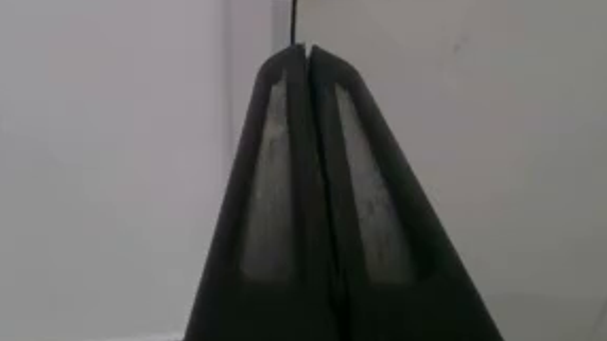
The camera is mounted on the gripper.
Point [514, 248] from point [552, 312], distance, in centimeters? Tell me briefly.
Straight-line distance, point [514, 248] to point [552, 312]: 8.1 cm.

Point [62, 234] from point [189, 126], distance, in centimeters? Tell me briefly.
Straight-line distance, point [62, 234] to point [189, 126]: 17.4 cm.

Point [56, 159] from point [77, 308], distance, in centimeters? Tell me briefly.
Straight-line distance, point [56, 159] to point [77, 308]: 20.3 cm.

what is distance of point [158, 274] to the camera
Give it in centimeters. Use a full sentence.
The z-distance from the camera to point [158, 274] is 70.8 cm.

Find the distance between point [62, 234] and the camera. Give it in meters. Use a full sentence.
Point [62, 234] lies at roughly 0.646 m from the camera.

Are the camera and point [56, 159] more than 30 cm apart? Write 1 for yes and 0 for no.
1

